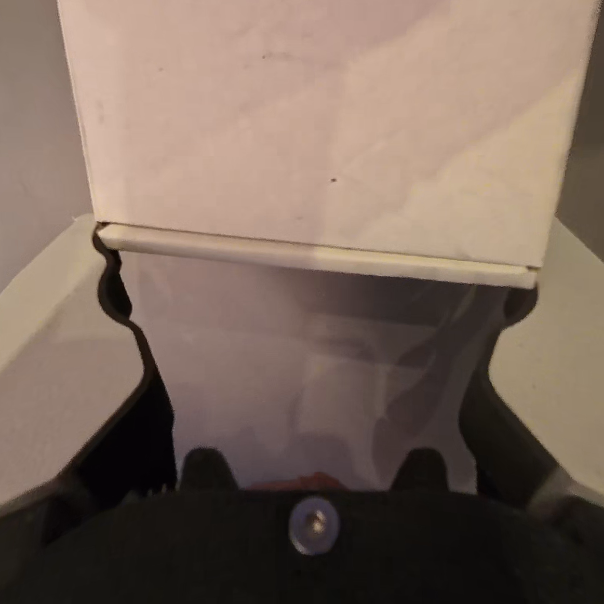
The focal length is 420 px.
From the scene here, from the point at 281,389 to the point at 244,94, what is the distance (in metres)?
0.134

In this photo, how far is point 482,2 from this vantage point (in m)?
0.061

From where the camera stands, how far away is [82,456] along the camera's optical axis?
65mm

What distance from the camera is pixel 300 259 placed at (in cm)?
9.1

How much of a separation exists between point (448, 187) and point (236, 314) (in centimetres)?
11.3

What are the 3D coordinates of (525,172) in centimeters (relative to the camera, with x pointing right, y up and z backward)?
(4.2, 2.5, -7.4)

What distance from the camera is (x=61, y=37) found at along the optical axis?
0.448ft

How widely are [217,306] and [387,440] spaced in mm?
91

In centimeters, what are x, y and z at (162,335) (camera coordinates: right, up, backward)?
(-6.0, -1.3, -18.9)

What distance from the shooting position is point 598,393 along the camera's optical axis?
7.0 centimetres

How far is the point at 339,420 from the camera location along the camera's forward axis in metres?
0.187

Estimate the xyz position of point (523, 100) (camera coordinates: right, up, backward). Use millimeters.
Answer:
(39, 36, -68)

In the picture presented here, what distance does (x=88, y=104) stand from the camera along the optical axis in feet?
0.276

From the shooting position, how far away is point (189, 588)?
50 millimetres

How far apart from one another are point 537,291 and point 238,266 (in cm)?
10.8

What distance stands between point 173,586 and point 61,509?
0.076ft

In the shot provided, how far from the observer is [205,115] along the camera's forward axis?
80mm

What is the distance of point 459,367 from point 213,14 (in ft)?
0.463
